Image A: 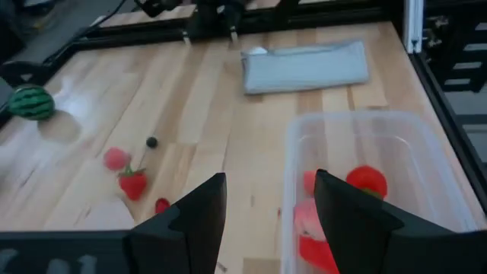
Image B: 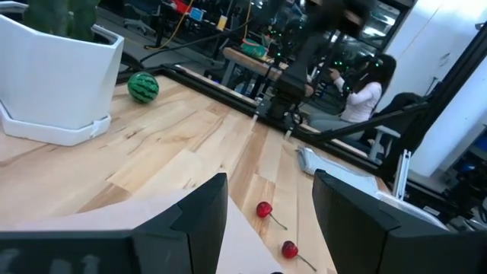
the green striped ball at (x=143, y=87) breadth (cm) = 6.0
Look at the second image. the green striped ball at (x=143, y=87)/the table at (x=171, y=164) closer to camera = table
